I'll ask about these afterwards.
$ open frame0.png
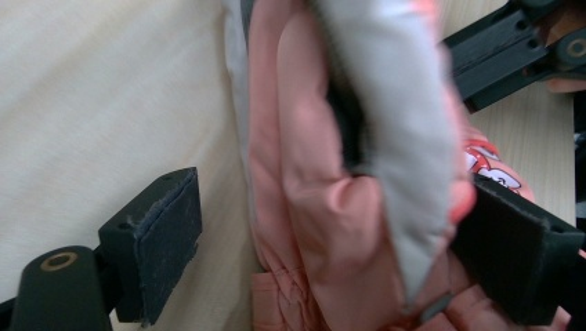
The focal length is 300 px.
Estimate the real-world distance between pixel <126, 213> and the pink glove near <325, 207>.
4.5 cm
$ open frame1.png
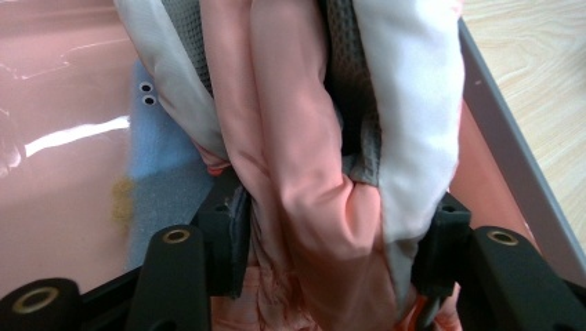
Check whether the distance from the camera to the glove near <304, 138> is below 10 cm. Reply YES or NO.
YES
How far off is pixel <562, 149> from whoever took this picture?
28.8 cm
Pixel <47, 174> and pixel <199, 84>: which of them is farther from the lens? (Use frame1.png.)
pixel <47, 174>
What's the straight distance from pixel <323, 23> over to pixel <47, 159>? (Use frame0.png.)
10.3 cm
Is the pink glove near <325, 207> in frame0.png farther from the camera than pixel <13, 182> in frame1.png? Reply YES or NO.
NO
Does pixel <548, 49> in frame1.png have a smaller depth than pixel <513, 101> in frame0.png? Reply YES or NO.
NO
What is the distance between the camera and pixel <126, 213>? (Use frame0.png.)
6.7 cm
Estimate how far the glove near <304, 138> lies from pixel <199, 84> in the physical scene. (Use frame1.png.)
3.7 cm
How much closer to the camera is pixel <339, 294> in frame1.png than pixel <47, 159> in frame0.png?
2.7 cm
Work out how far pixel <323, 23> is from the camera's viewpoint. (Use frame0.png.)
6.8 cm
